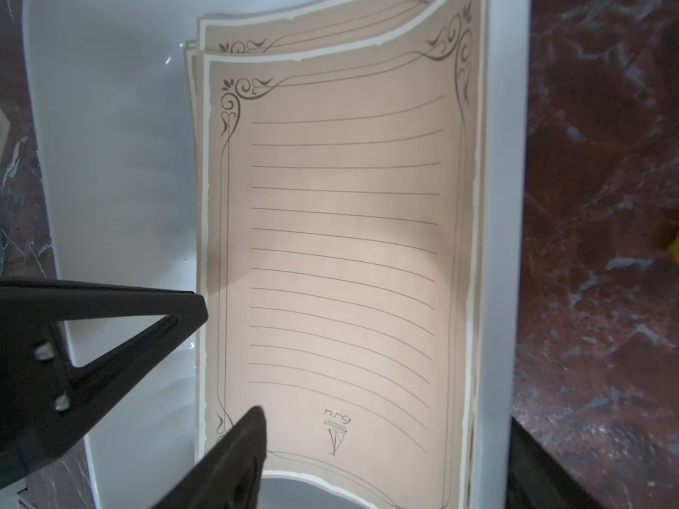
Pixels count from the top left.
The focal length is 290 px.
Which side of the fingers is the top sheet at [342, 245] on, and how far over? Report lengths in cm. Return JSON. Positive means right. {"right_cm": -1.9}
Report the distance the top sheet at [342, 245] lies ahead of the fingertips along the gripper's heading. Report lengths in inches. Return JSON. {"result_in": 3.3}
